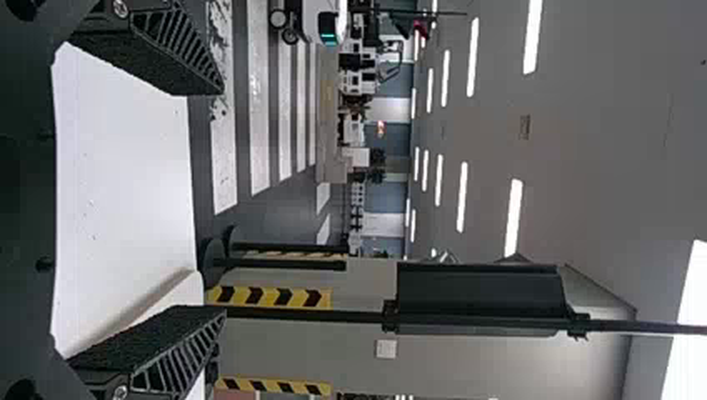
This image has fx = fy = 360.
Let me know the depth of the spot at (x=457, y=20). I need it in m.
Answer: Around 7.348 m.
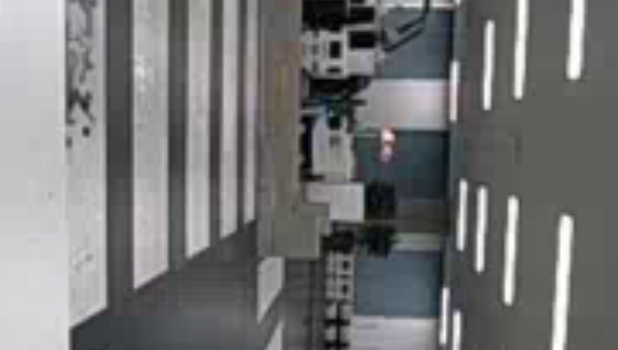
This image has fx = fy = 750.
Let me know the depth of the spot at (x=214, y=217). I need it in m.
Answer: Around 4.836 m.
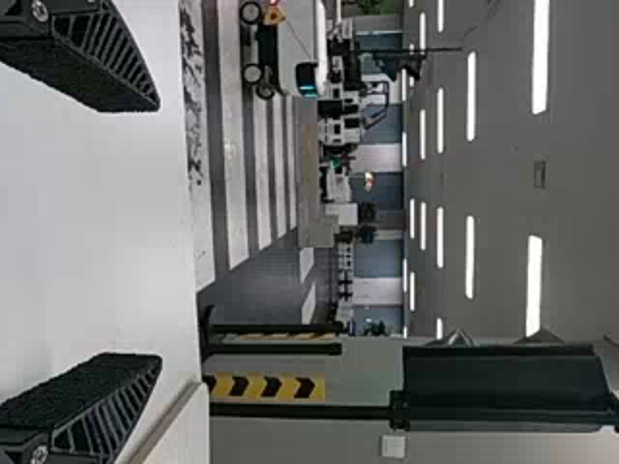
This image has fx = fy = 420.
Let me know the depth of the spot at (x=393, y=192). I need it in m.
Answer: Around 10.832 m.
